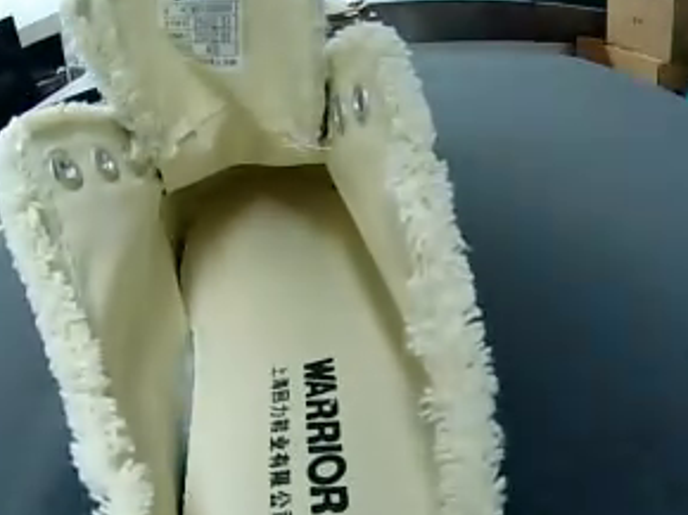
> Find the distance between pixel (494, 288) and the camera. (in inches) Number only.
7.6
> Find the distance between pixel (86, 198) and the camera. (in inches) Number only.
4.0
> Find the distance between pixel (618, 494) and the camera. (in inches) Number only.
4.3
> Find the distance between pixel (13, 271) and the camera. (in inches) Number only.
10.3
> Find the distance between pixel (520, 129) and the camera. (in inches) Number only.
14.2
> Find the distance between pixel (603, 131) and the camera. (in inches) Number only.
14.2
